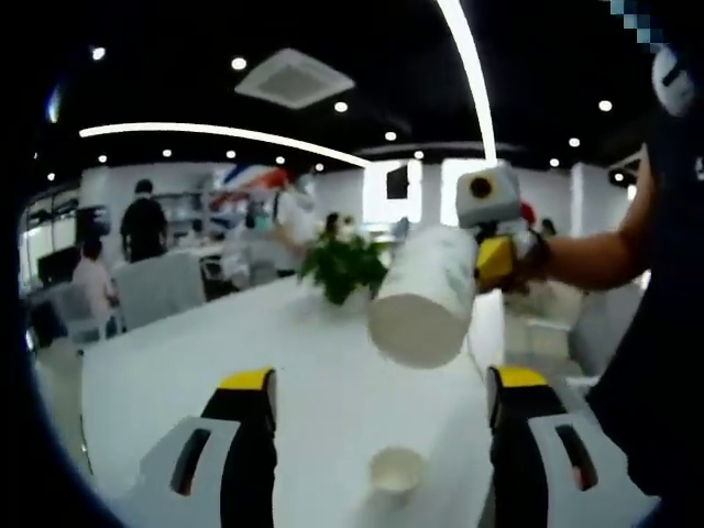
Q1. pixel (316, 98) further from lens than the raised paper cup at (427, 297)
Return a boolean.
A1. True

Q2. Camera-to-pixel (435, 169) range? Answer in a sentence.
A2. It's 545 centimetres away.

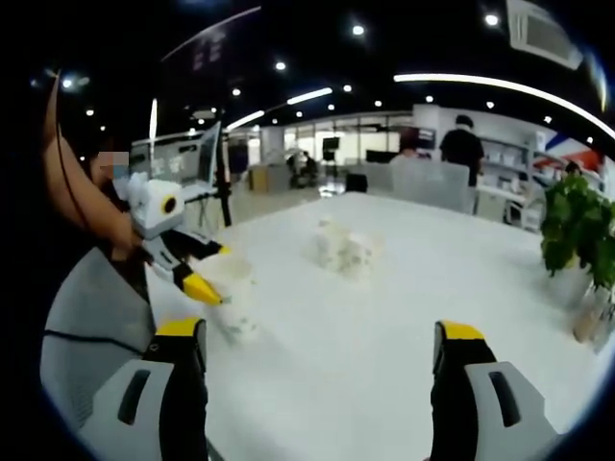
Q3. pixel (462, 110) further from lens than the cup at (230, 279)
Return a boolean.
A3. True

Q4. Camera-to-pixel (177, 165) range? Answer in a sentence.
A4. It's 489 centimetres away.

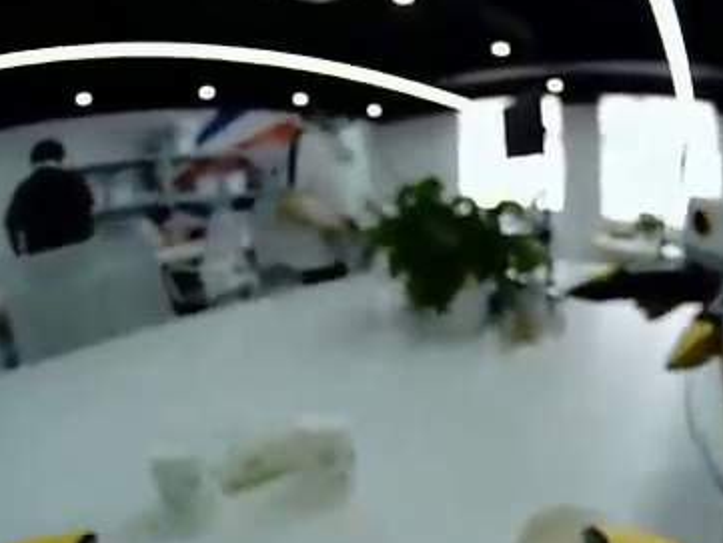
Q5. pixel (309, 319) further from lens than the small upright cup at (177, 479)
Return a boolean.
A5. True

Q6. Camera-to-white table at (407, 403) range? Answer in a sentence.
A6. It's 57 centimetres away.

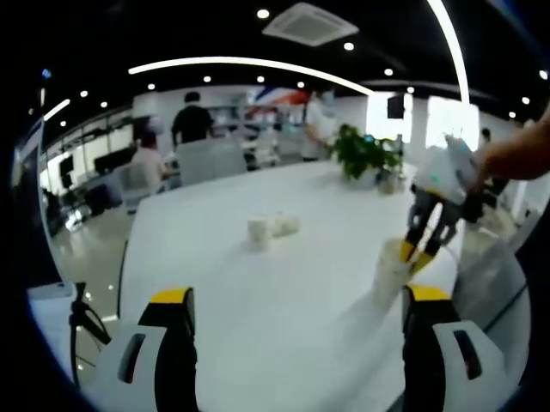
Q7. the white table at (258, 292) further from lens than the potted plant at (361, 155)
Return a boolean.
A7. False

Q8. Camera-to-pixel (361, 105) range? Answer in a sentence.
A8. It's 547 centimetres away.

